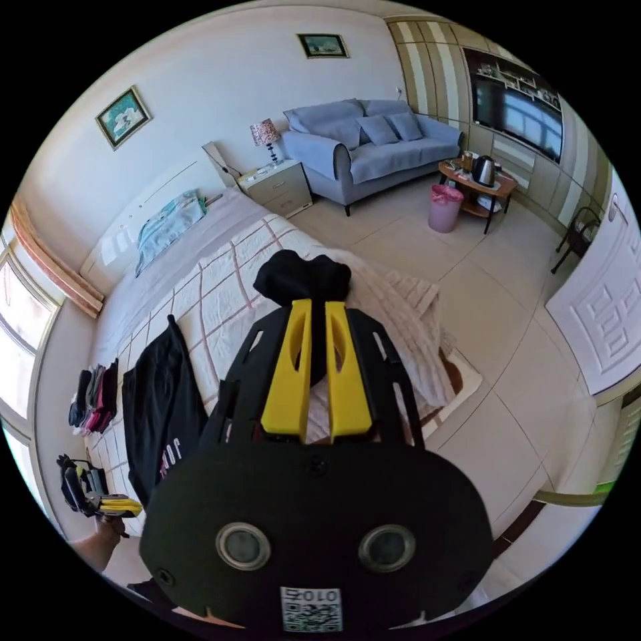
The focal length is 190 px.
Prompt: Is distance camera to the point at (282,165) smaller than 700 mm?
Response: No.

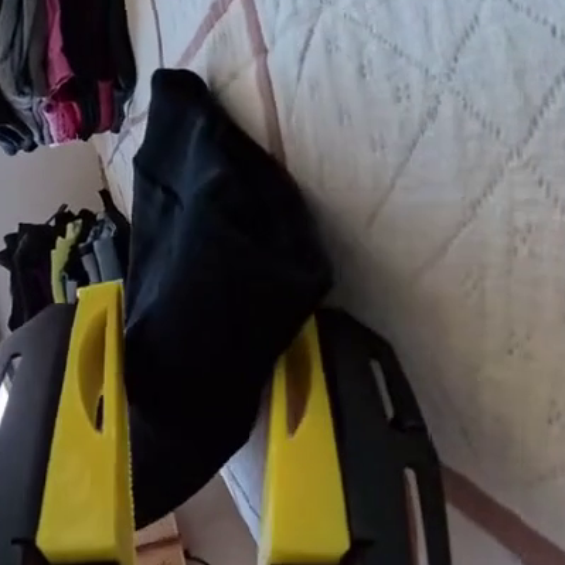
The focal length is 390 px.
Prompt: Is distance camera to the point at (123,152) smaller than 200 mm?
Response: No.

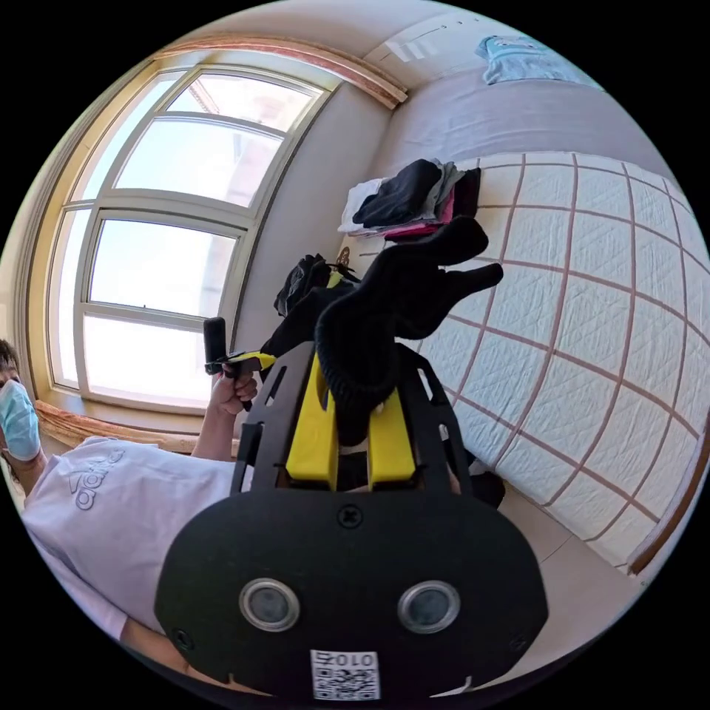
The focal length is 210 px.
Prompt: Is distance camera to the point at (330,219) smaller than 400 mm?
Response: No.

